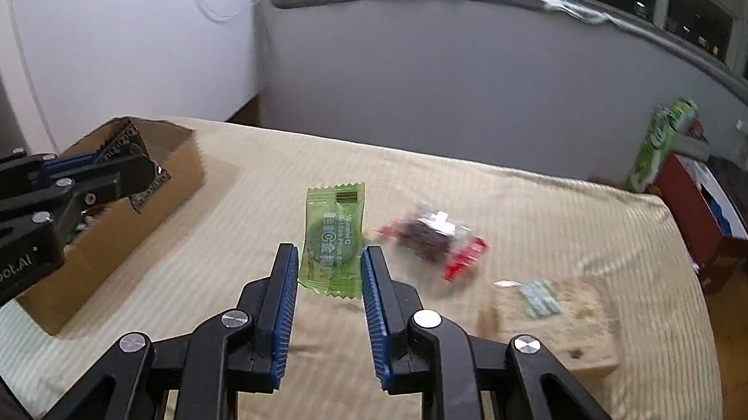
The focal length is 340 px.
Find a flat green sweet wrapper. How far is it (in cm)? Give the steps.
Pixel: (332, 238)
Opposite edges: (304, 236), (364, 241)
Size in the image = √((364 − 304)² + (241 − 236)²) = 60 px
Physical size ≈ 2.2 cm
Depth = focal length × physical size ÷ size in the image = 340 × 2.2 ÷ 60 = 12.5 cm
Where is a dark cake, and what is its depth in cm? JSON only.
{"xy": [433, 238], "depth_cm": 26.7}
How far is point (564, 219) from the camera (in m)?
0.294
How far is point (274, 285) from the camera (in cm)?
9.1
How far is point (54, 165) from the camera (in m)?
0.120
